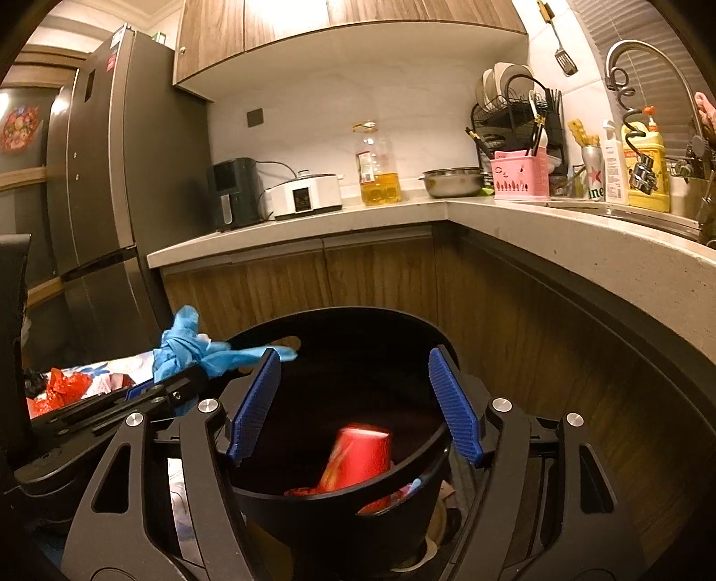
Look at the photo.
(1) Between the glove near [188, 346] and the spot at pixel [163, 402], which is further from where the shot was taken? Use a full sentence.
Solution: Of the spot at pixel [163, 402] and the glove near [188, 346], the camera is farther from the glove near [188, 346].
(2) I'd like the distance from the camera to the spot at pixel [347, 284]. Use a full sentence.
Solution: The spot at pixel [347, 284] appears at a camera distance of 74.1 centimetres.
(3) please estimate depth for the spot at pixel [283, 185]
Use a full sentence.
Solution: The distance from the camera to the spot at pixel [283, 185] is 89.4 centimetres.
(4) Quick sanity check: the spot at pixel [349, 153] more than 200 centimetres out from the camera? Yes or no?
Solution: No.
(5) Which would the camera see as farther away: the spot at pixel [466, 219] or the spot at pixel [169, 283]? Use a full sentence.
Solution: Checking the spot at pixel [466, 219] against the spot at pixel [169, 283], the farther from the camera turns out to be the spot at pixel [169, 283].
(6) how far the spot at pixel [261, 66] from the glove near [188, 346]
Use a full sentence.
Solution: The spot at pixel [261, 66] and the glove near [188, 346] sit about 124.3 centimetres from each other.
(7) Depth of the spot at pixel [261, 66] from the viewer? Use a full sentence.
Solution: Measured from the camera, the spot at pixel [261, 66] is 84.9 centimetres away.
